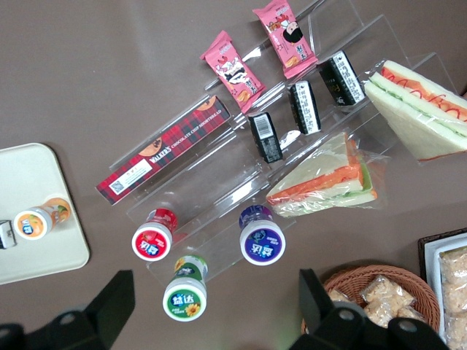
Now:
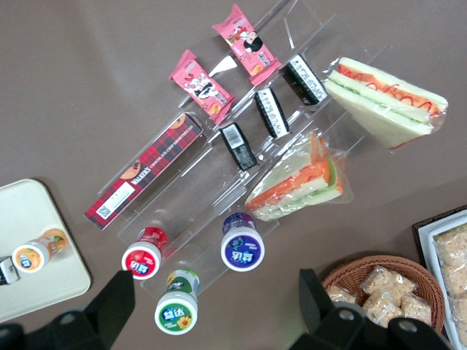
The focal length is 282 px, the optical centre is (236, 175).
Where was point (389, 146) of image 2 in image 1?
[419, 158]
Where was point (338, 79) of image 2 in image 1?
[381, 82]
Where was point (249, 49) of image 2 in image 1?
[287, 39]
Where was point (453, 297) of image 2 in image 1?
[449, 314]
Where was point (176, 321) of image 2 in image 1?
[184, 308]
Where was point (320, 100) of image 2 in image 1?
[357, 101]
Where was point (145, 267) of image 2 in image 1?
[155, 249]
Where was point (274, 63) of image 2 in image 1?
[310, 58]
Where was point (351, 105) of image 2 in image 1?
[391, 110]
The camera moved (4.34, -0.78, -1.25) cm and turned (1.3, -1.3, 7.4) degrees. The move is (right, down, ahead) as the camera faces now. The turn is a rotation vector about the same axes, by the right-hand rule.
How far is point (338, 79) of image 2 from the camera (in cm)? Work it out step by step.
Match in image 1: (381, 82)
Lens distortion: small
Without the rotation = (381, 82) rotated by (-1.3, 1.3, -7.4) degrees = (375, 70)
Parallax in x = 375 - 338 = 37 px
Pixels from centre = 375 - 236 = 139 px
Depth = (focal length * move right - pixels from centre * move ahead) / parallax = (282 * 4.34 - 139 * (-1.25)) / 37 = (1223.88 - (-173.75)) / 37 = 1397.63 / 37 = 37.8 cm
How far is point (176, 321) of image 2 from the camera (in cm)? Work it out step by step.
Match in image 1: (184, 308)
Lens distortion: small
Without the rotation = (184, 308) rotated by (-1.3, 1.3, -7.4) degrees = (208, 321)
Parallax in x = 208 - 176 = 32 px
Pixels from centre = 208 - 236 = -28 px
Depth = (focal length * move right - pixels from centre * move ahead) / parallax = (282 * 4.34 - (-28) * (-1.25)) / 32 = (1223.88 - 35) / 32 = 1188.88 / 32 = 37.2 cm
